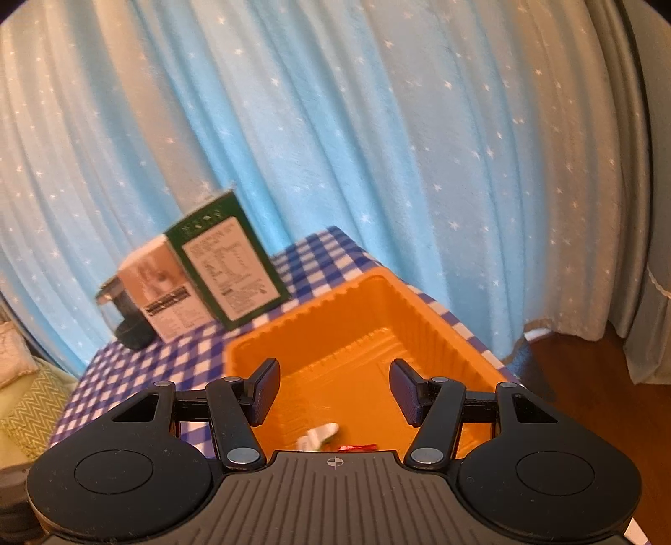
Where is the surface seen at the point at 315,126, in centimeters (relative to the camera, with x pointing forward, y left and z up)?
(67.4, 4.4, 38.8)

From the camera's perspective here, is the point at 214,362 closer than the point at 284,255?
Yes

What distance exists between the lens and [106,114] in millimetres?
595

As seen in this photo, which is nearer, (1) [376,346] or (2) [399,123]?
(1) [376,346]

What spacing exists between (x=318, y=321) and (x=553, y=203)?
86.4 centimetres

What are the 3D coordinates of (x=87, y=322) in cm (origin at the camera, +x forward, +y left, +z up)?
(95.4, 97.0, -12.8)

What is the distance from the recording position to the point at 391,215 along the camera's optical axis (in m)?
0.793

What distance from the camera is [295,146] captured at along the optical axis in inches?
25.89

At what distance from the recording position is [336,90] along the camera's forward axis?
2.084 feet

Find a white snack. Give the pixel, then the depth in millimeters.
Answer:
(319, 436), 262 millimeters

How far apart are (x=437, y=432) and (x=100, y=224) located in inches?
40.96

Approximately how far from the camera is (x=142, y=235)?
78.6cm

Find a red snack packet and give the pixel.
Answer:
(357,447)

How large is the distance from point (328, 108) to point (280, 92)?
0.136 meters

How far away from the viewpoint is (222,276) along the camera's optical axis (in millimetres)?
476

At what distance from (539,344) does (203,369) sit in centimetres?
119.7

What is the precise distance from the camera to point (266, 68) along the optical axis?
1.802ft

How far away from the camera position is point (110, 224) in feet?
2.491

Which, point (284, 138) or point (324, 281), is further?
point (284, 138)
